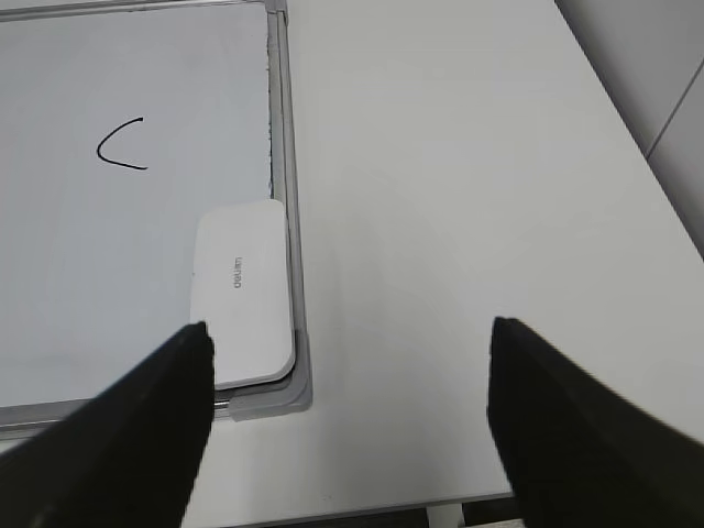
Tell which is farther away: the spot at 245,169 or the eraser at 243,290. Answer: The spot at 245,169, by depth.
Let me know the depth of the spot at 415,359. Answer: That's 34.3 centimeters.
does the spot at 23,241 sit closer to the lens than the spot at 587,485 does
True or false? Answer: false
